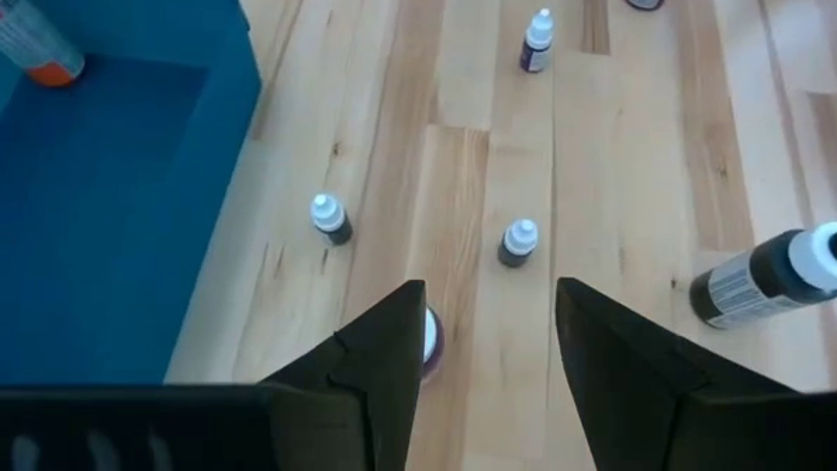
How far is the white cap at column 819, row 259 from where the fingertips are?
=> 17 cm
